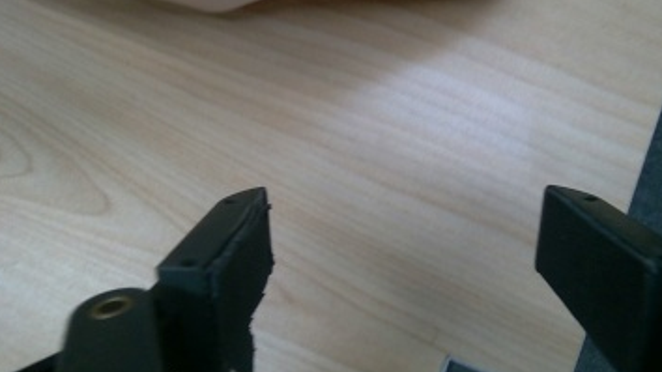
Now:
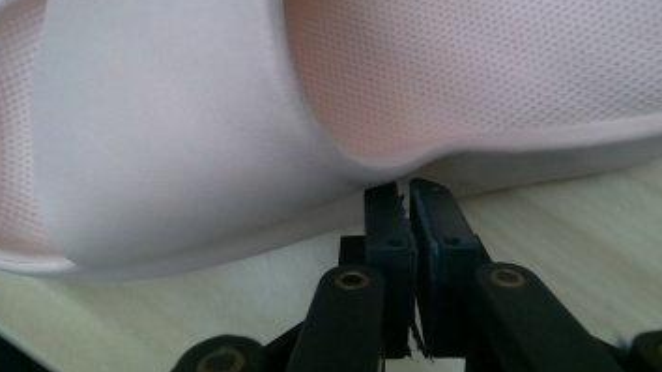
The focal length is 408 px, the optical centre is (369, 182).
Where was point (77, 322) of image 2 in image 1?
out of view
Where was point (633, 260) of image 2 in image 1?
[453, 290]
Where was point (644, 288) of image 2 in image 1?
[468, 316]
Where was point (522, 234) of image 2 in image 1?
[349, 279]
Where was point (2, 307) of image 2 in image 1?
out of view
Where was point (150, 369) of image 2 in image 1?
out of view
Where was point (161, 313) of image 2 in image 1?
out of view
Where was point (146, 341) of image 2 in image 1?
out of view
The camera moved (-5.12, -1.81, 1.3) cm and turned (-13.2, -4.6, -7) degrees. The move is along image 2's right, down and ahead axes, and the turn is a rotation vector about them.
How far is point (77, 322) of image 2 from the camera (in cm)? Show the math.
Same point in image 1: out of view, so can't triangulate
Estimated depth ≈ 15.7 cm
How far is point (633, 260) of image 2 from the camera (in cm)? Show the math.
Same point in image 1: (453, 290)
Lens distortion: small
With the camera's turn undone = (453, 290) rotated by (13.2, 4.6, 7) degrees = (476, 206)
Shift in x = 476 − 633 = -157 px
Pixels from centre = 476 − 369 = 107 px
Depth = (focal length × move right − pixels from centre × move ahead) / shift = (408 × (-5.12) − 107 × 1.3) / (-157) = (-2088.96 − 139.1) / (-157) = -2228.06 / (-157) = 14.2 cm
